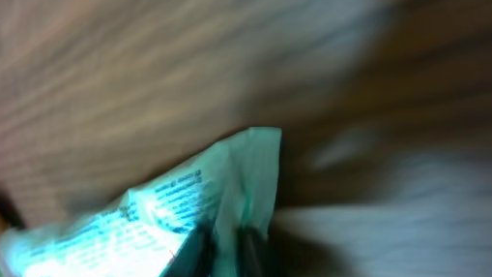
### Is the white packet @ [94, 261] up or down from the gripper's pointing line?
Go down.

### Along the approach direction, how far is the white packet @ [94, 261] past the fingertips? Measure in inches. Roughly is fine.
1 inch.

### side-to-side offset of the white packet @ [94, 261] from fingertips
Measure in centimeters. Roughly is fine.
Left 6 centimeters.

